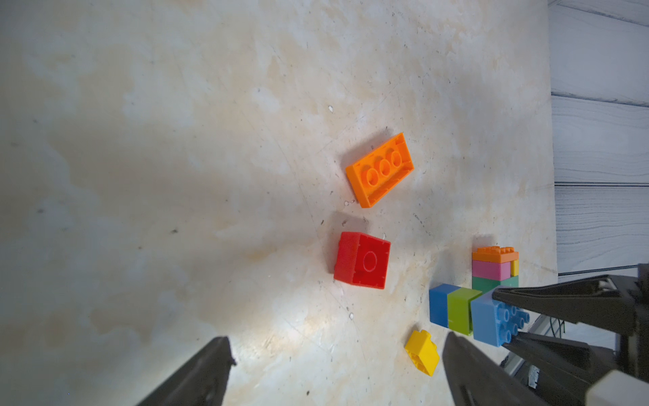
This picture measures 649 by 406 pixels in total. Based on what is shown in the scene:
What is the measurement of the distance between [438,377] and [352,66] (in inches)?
11.31

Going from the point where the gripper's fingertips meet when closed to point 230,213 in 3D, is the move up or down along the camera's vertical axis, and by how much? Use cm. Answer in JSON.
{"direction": "up", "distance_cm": 5.1}

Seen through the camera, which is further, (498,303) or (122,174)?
(498,303)

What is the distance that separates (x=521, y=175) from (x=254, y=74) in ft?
1.535

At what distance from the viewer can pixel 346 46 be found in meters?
0.171

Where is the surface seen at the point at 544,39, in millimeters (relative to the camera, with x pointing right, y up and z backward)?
(484, 377, -521)

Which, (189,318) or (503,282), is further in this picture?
(503,282)

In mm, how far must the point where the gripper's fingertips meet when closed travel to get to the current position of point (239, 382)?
67

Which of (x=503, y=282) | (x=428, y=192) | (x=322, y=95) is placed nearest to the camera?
(x=322, y=95)

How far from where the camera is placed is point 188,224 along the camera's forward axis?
0.361 ft

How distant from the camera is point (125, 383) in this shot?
0.315ft

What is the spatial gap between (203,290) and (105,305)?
0.115 ft

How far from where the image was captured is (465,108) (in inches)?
11.09

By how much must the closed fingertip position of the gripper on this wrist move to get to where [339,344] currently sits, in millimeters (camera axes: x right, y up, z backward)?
(5, -36, -67)

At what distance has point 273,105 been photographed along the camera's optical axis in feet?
0.447

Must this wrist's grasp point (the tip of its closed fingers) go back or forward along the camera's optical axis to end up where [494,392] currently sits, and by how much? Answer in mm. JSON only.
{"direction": "back", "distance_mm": 30}

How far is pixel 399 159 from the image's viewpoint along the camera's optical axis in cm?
18.6

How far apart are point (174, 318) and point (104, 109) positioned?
3.51 inches

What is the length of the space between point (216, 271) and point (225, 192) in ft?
0.126

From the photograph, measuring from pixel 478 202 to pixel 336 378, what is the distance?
0.265 m

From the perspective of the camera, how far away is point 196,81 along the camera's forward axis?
11.3cm

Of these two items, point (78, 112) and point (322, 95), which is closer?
point (78, 112)

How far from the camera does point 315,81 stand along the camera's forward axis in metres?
0.154

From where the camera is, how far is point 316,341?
0.151 m

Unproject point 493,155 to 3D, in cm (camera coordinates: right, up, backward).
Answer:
(23.4, 8.1, -32.9)

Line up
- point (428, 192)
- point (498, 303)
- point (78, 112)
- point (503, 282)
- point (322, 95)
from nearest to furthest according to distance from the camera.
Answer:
point (78, 112), point (322, 95), point (498, 303), point (428, 192), point (503, 282)

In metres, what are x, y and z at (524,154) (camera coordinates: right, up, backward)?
(0.351, 0.104, -0.415)
